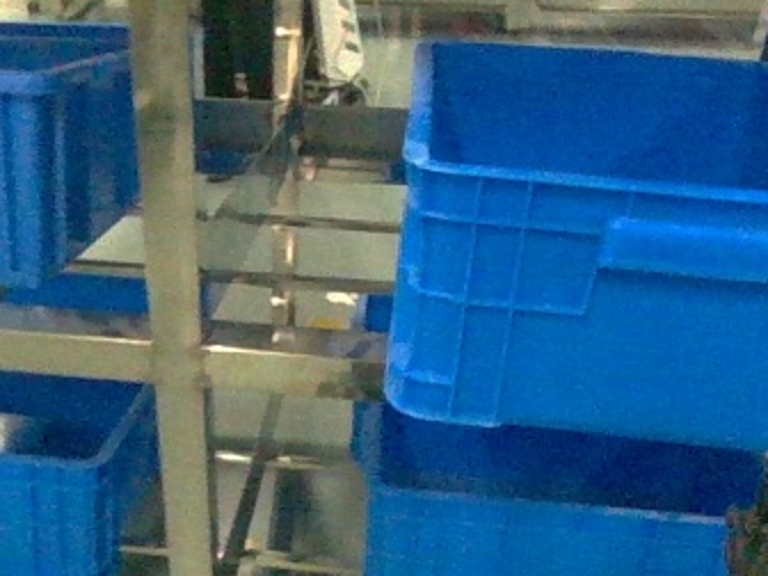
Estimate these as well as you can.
### How far should the end effector advance along its axis to be level with the blue box @ (670, 250) (m)?
0.344 metres

### Could you work out how far sideways the hand needs to shift to line up with the blue box @ (670, 250) (m)?
0.191 metres right

